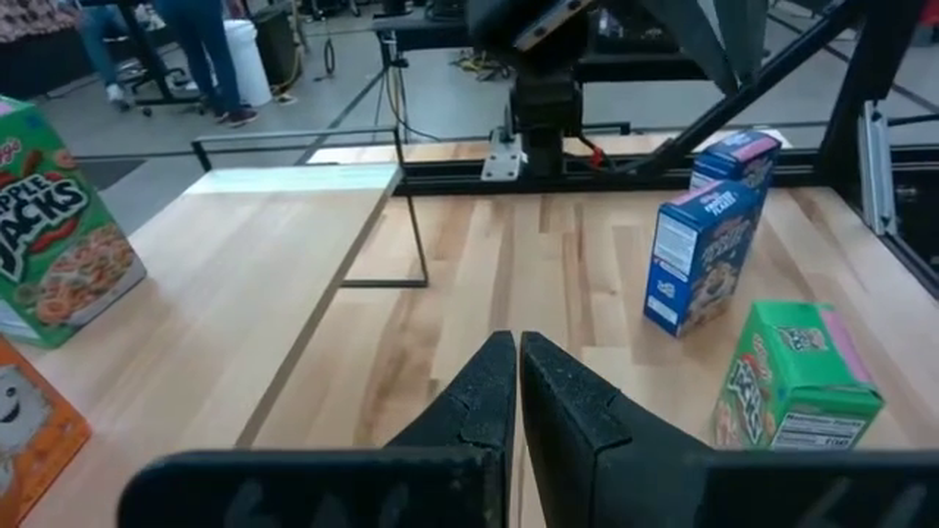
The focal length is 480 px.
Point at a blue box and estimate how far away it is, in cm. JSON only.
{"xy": [706, 226], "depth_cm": 35.5}
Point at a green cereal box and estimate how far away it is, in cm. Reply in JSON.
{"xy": [800, 402], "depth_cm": 23.4}
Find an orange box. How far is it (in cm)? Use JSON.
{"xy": [44, 427], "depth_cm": 20.3}
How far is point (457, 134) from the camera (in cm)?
294.4
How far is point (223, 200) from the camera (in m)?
0.409
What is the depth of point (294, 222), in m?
0.366
